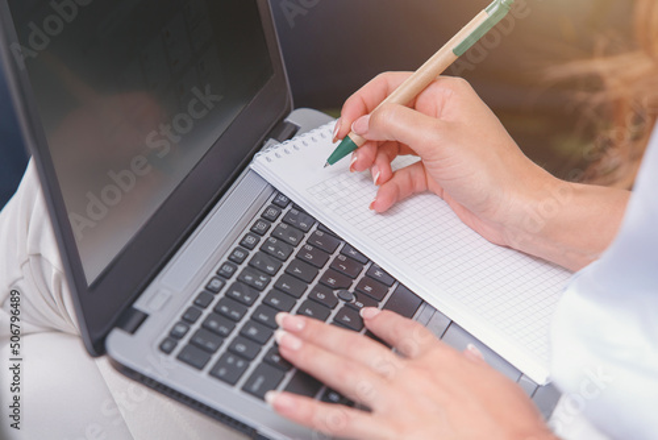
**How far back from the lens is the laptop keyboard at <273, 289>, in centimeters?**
~56 centimeters.

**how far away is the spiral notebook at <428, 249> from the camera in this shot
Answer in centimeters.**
~60 centimeters.

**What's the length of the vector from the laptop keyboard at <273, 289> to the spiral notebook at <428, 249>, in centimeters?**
~10 centimeters.

